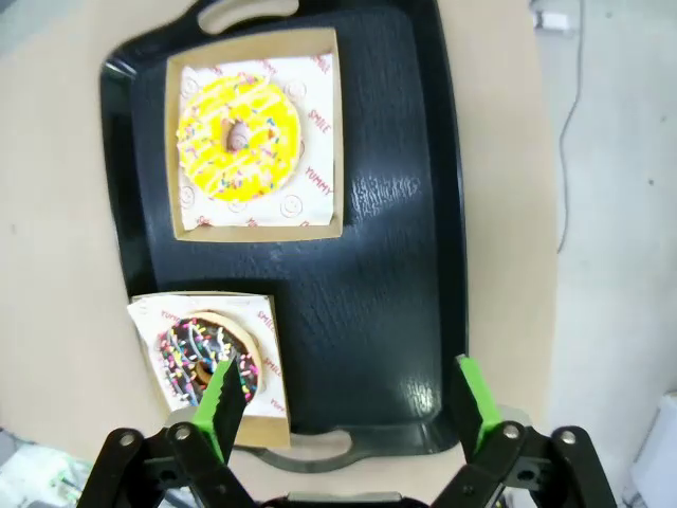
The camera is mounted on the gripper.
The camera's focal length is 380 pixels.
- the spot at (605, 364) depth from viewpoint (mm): 1182
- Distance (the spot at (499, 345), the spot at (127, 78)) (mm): 400
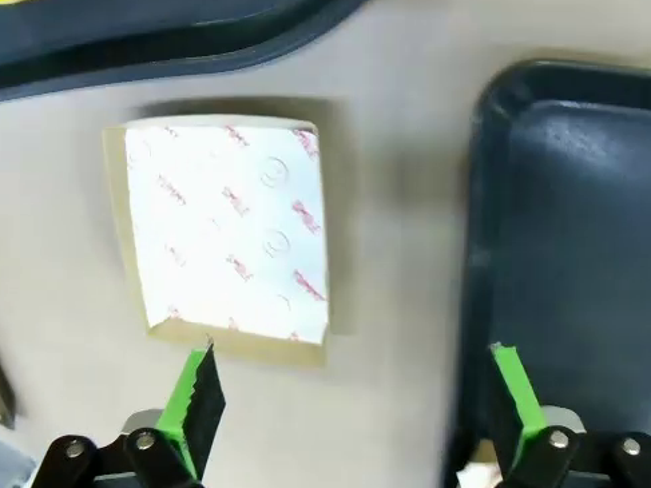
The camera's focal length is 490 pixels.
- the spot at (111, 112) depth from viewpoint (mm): 278
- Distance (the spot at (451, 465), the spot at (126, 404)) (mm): 285
